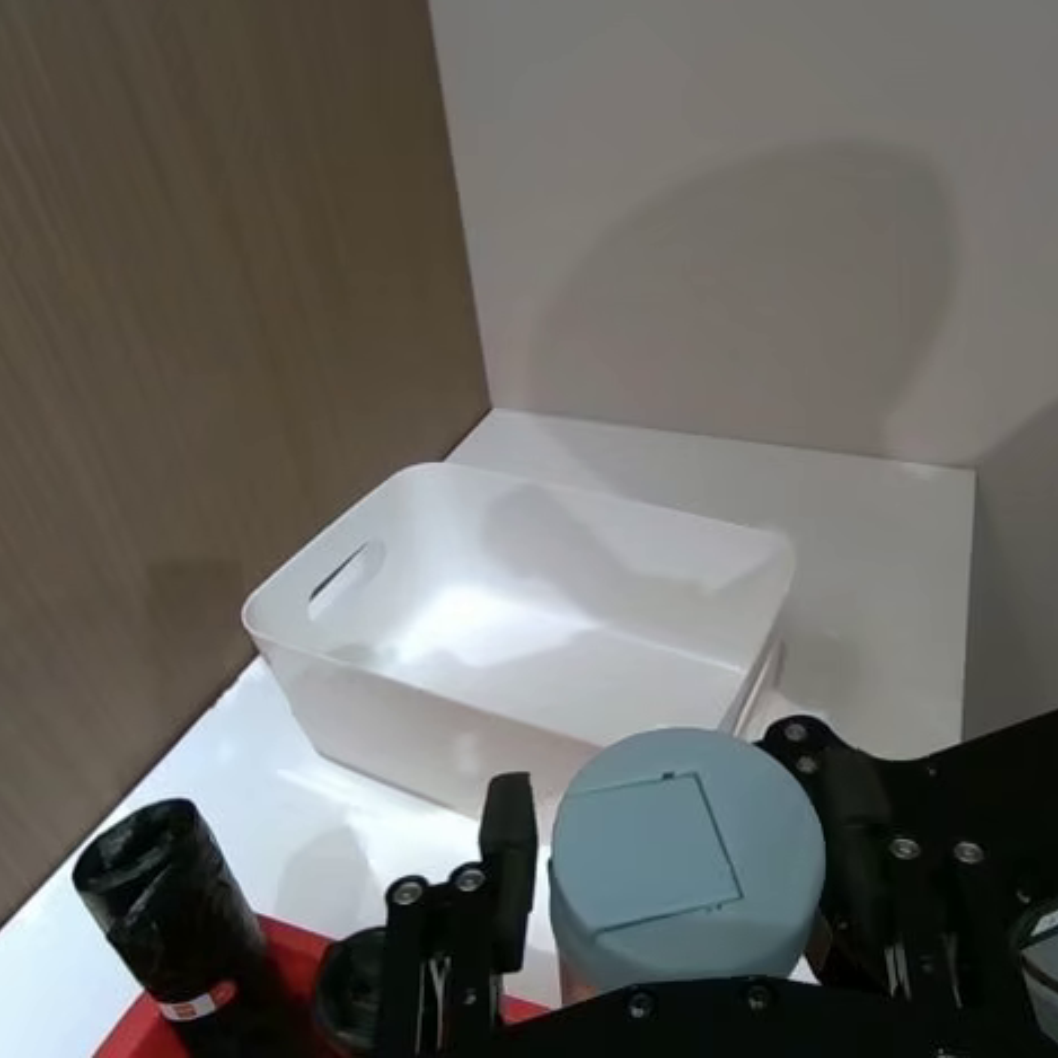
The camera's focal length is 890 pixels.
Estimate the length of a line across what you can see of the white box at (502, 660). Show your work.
Physical size ≈ 21.8 cm
Opposite edges: (469, 810), (542, 484)
Size in pixels = sqrt((542 - 469)^2 + (810 - 484)^2) = 334 px
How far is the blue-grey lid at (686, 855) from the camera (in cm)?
16.7
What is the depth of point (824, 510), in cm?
77.2
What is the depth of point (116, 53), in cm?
47.5
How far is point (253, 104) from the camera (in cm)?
57.1
